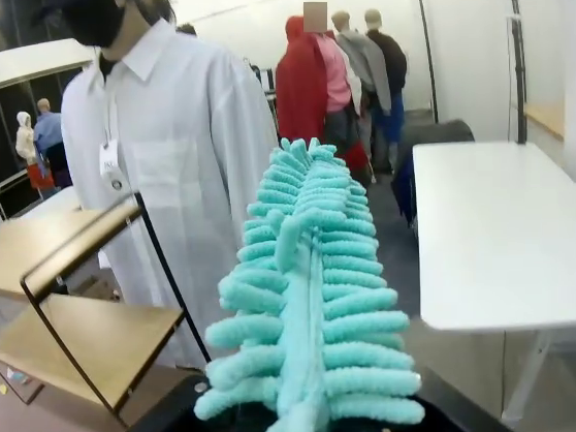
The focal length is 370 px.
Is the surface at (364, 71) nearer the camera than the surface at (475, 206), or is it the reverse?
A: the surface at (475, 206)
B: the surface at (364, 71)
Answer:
A
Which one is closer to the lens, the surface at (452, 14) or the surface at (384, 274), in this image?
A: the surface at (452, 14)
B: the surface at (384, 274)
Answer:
B
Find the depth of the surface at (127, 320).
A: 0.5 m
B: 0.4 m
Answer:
A
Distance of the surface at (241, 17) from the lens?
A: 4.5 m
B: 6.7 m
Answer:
A
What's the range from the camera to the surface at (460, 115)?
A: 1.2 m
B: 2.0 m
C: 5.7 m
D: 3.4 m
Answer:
D
